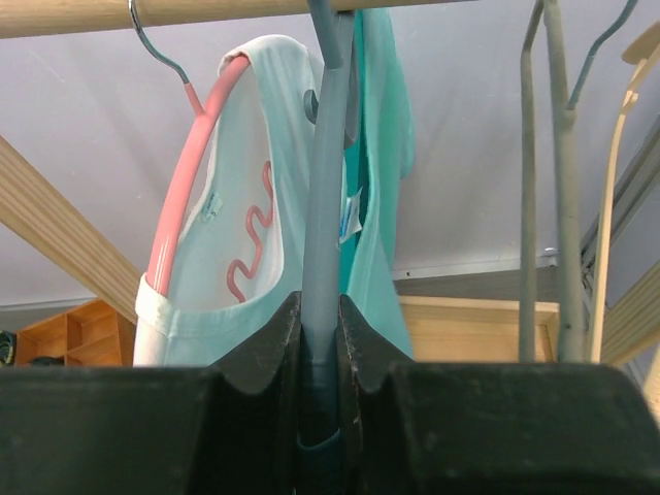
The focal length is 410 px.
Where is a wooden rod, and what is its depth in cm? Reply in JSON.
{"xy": [35, 210], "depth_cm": 32.5}
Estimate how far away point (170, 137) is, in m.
0.51
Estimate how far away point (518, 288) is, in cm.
69.0
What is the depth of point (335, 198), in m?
0.12
